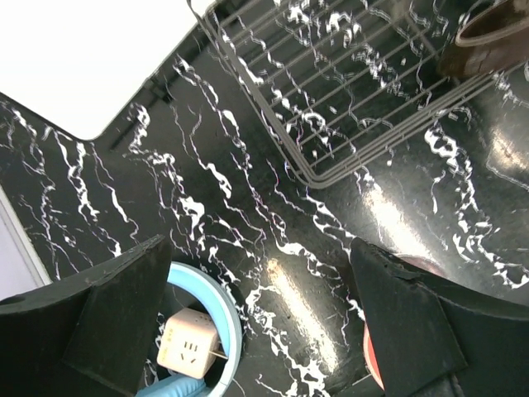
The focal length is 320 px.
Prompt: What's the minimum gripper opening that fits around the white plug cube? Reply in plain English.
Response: The width across the white plug cube works out to 0.061 metres.

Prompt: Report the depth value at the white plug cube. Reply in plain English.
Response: The estimated depth of the white plug cube from the camera is 0.362 metres.

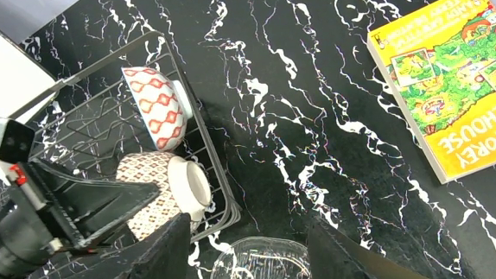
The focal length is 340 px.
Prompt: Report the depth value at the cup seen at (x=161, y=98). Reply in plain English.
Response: The estimated depth of the cup seen at (x=161, y=98) from the camera is 0.371 metres.

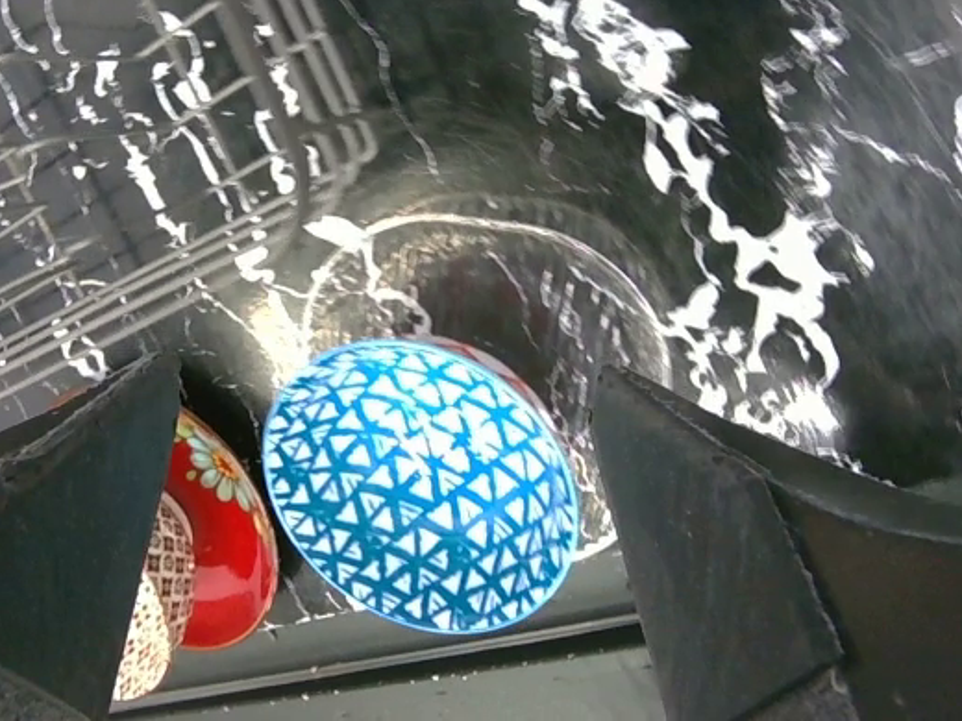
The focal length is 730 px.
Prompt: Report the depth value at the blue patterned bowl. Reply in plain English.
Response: The estimated depth of the blue patterned bowl from the camera is 0.255 metres.

